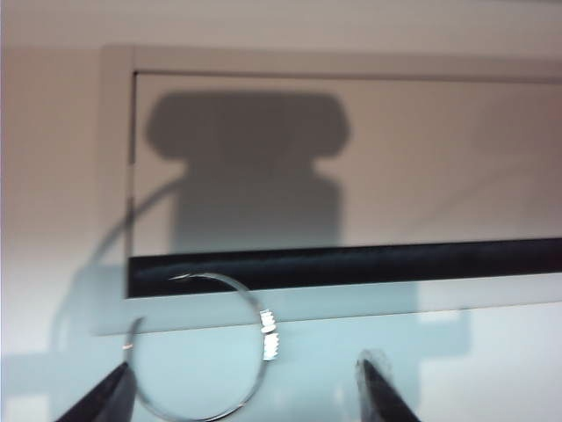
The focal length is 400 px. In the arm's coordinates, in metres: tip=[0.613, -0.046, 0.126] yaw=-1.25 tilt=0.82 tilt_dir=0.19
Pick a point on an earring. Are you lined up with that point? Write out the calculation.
Earring: pixel (204, 347)
Going straight down, the gripper lands at: (241, 343)
Offset right in the picture: about -0.015 m
Offset up in the picture: about -0.002 m
Picture right, in the arm's axes = (cos(yaw), sin(yaw)) = (cos(-1.25), sin(-1.25)) = (0.315, -0.949)
Picture up, in the arm's axes = (-sin(yaw), cos(yaw)) = (0.949, 0.315)
Move = offset right * picture right + offset up * picture up = -0.015 * (0.315, -0.949) + (-0.002) * (0.949, 0.315) = (-0.007, 0.014) m
New position = tip + move = (0.613, -0.046) + (-0.007, 0.014) = (0.606, -0.032) m
Distance to move = sqrt((-0.007)^2 + 0.014^2) = 0.016 m
Lined up (within 0.02 m)? 0.016 < 0.02, so yes
